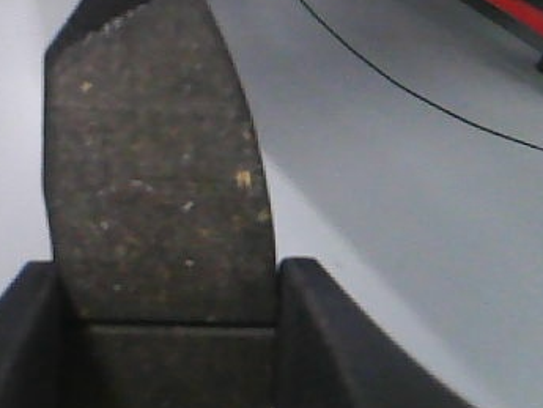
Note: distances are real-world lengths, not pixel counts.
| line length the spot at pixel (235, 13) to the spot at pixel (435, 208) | 0.83 meters |
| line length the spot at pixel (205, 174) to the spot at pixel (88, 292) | 0.03 meters |
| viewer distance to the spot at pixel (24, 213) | 1.43 meters |
